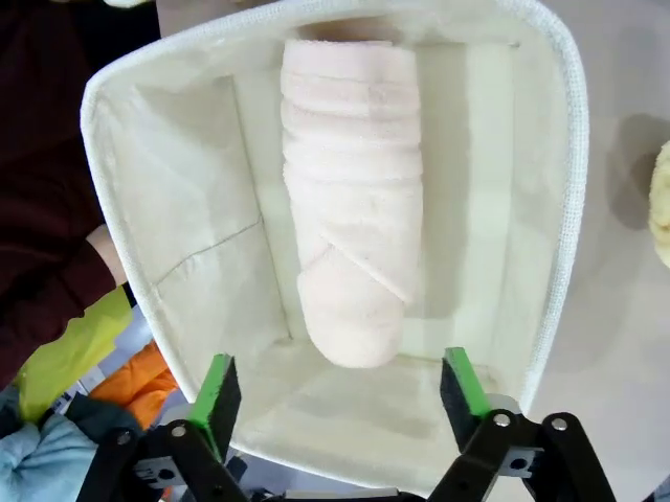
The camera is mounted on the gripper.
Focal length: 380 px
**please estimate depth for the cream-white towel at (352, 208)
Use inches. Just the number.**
7.7

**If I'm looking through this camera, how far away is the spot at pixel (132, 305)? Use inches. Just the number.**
62.3

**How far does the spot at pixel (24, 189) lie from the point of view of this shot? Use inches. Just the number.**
12.3

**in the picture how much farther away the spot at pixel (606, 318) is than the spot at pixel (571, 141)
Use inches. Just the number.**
6.1

